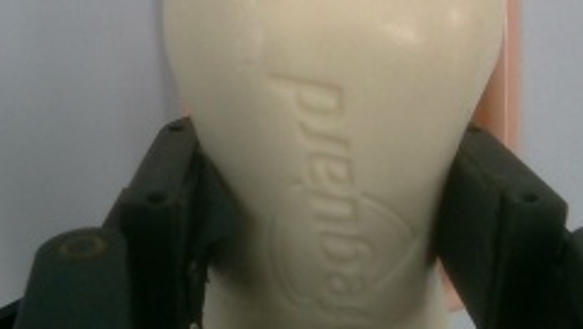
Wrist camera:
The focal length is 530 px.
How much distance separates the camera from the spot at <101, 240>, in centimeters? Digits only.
7
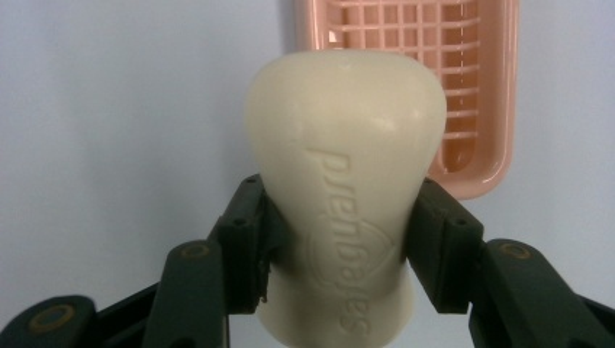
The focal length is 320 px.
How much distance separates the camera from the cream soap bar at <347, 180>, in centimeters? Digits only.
7
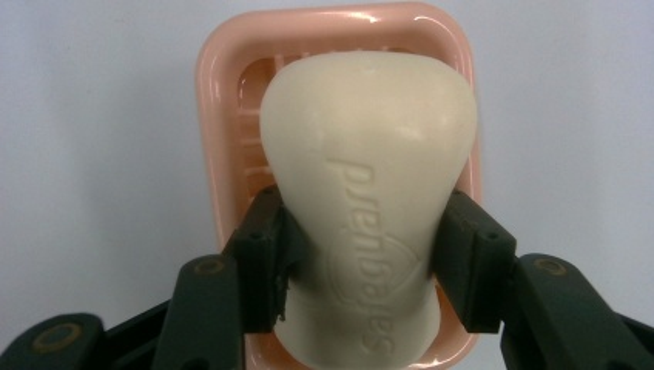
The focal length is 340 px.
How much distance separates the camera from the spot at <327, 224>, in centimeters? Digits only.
8
